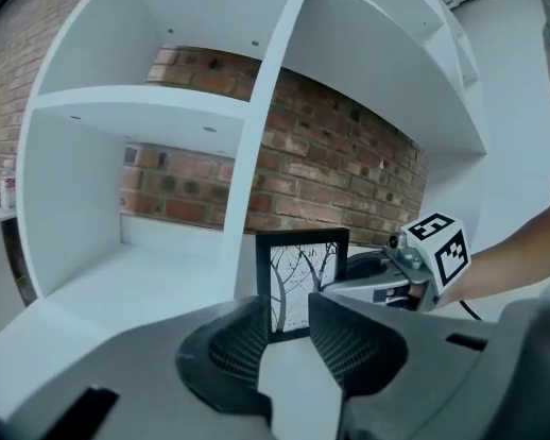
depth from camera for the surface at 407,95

9.9 in

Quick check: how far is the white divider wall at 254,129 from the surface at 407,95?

17.0 in

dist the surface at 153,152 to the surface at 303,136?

16.2 in

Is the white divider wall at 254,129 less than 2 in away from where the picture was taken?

No

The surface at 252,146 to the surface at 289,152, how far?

14.0 in

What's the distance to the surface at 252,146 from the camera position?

4.3 in

